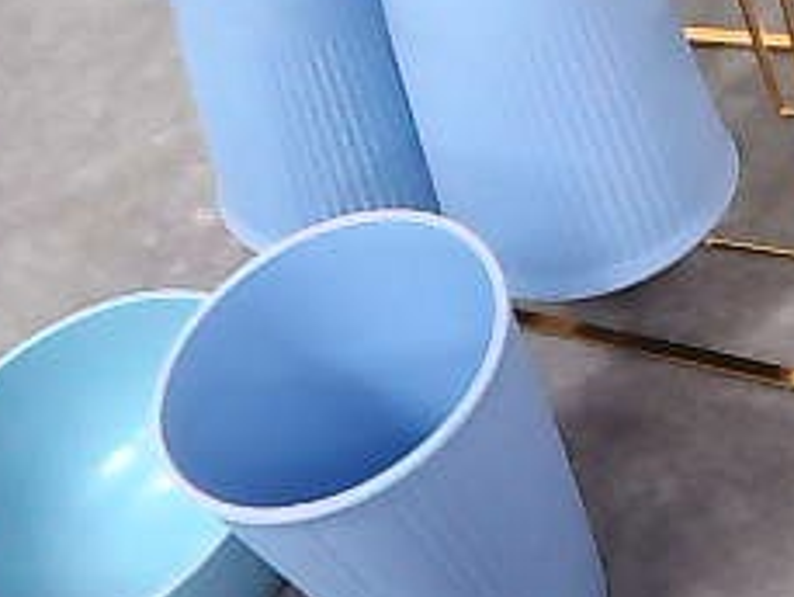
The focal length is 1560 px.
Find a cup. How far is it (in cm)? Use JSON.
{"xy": [351, 411], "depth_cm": 37.8}
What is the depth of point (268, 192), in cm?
44.0
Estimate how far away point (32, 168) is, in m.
0.629
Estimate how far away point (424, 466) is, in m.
0.301
